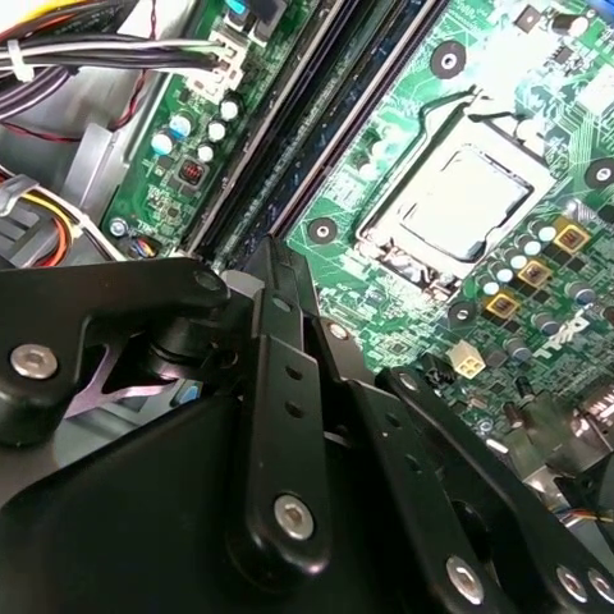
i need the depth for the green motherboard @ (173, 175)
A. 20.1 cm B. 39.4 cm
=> A
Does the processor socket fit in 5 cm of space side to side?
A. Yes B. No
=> B
